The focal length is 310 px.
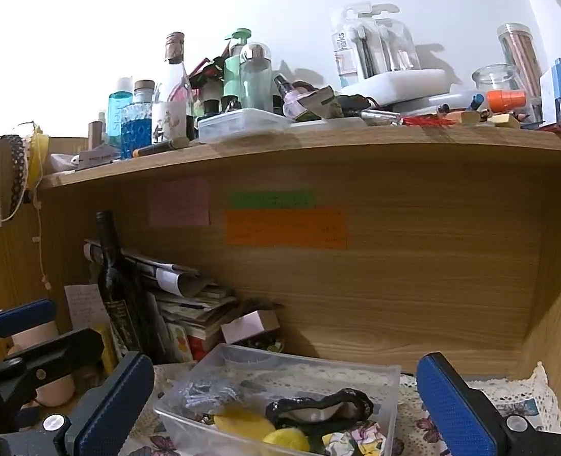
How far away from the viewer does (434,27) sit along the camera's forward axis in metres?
0.389

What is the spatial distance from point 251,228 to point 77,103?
2.046ft

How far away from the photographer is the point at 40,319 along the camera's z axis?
182 millimetres

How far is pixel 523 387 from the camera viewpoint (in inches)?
11.83

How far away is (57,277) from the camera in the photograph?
45.4 cm

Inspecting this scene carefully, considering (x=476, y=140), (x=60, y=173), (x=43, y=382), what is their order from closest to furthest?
(x=43, y=382), (x=476, y=140), (x=60, y=173)

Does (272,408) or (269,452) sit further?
(272,408)

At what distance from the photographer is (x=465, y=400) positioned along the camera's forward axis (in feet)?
0.227

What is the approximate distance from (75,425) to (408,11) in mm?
597

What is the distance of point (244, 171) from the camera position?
0.519 meters

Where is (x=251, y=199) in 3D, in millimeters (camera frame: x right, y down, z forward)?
(-48, -47, 523)

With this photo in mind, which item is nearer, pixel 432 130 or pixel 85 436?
pixel 85 436

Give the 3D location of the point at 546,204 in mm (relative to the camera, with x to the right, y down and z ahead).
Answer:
(389, -51, 340)

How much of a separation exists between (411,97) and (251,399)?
0.433m

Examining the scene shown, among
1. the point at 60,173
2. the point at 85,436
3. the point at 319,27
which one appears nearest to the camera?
the point at 85,436

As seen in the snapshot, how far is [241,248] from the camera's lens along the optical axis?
543 millimetres

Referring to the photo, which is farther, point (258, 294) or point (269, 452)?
point (258, 294)

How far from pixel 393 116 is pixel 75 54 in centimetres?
91.6

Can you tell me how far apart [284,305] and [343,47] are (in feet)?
1.399

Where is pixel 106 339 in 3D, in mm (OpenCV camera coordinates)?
(-303, 183, 458)

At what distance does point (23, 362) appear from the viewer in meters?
0.091

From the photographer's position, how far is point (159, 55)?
0.565m

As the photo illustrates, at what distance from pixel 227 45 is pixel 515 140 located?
41.9 cm
